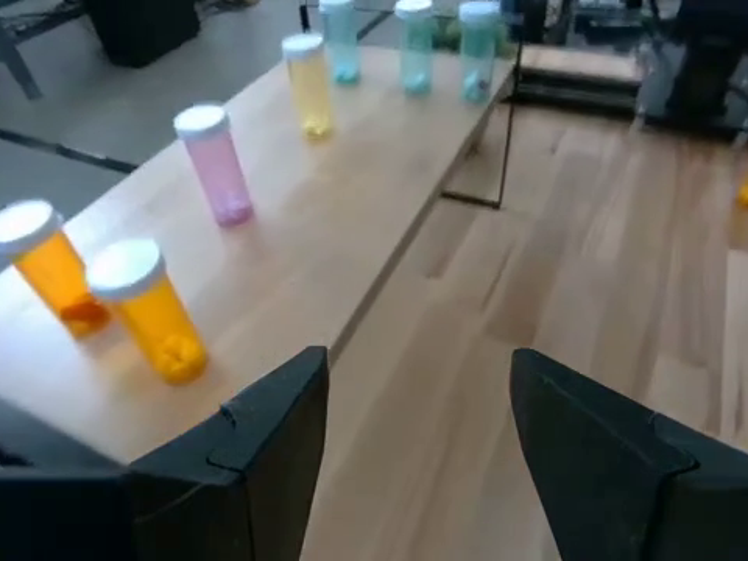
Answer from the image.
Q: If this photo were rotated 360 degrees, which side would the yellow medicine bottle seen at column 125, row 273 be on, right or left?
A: left
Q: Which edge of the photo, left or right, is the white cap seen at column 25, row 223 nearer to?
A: left
